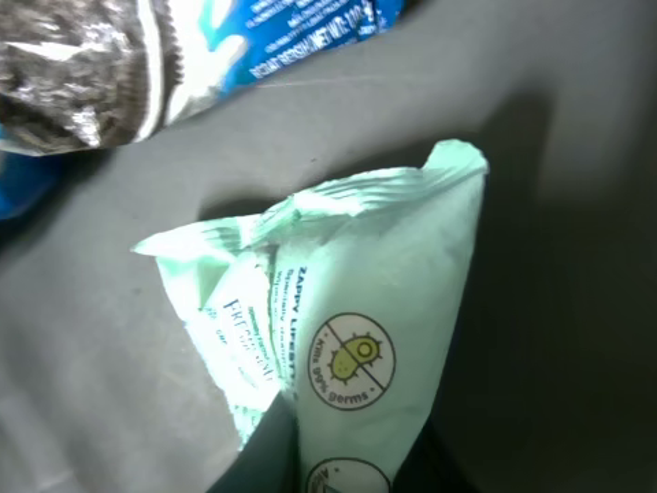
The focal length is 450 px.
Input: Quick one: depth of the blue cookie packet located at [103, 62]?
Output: Roughly 8.5 cm from the viewpoint.
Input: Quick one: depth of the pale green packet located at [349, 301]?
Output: Roughly 6.6 cm from the viewpoint.
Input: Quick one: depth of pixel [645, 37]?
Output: Roughly 8.3 cm from the viewpoint.
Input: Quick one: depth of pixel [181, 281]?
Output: Roughly 10.6 cm from the viewpoint.
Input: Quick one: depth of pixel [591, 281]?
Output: Roughly 9.2 cm from the viewpoint.
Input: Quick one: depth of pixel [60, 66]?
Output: Roughly 8.5 cm from the viewpoint.
